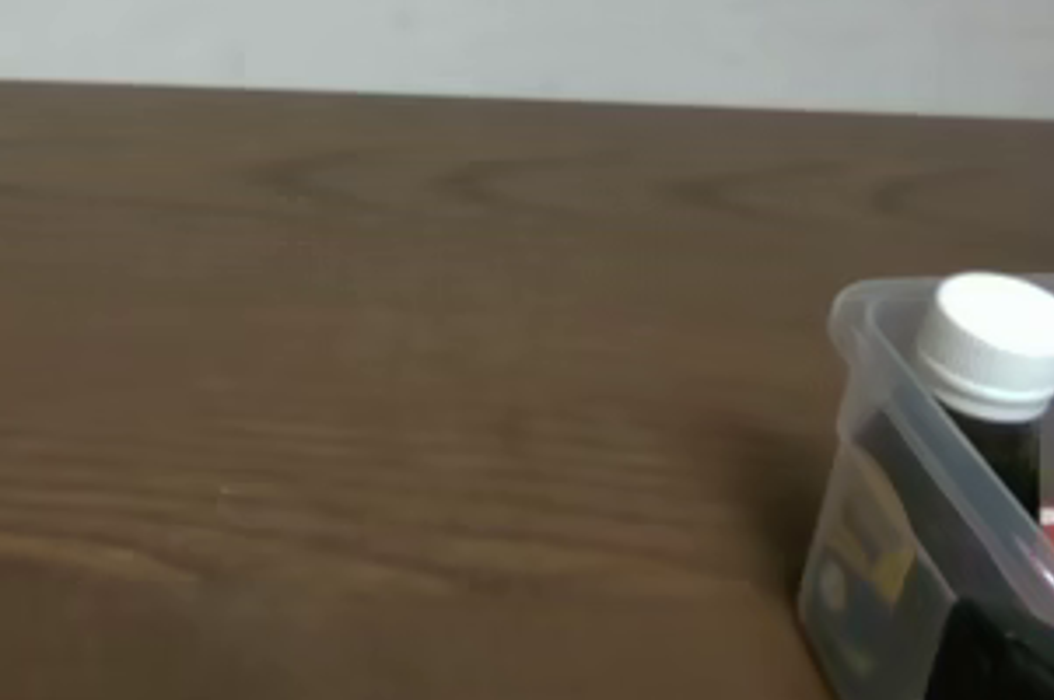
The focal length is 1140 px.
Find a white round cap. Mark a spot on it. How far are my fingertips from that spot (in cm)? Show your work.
Where the fingertips would meet: at (358, 663), depth: about 9.5 cm
White round cap: at (999, 330), depth: about 24.2 cm
Forward = object depth - fingertip depth = 24.2 - 9.5 = 14.7 cm
Right of the fingertips: about 13.5 cm
Down from the fingertips: about -1.9 cm
Straight-line distance = sqrt(forward^2 + right^2 + down^2) = sqrt(14.7^2 + 13.5^2 + (-1.9)^2) = 20.0 cm
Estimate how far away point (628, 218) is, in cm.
51.4
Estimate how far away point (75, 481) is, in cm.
35.3
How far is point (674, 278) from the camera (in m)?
0.471
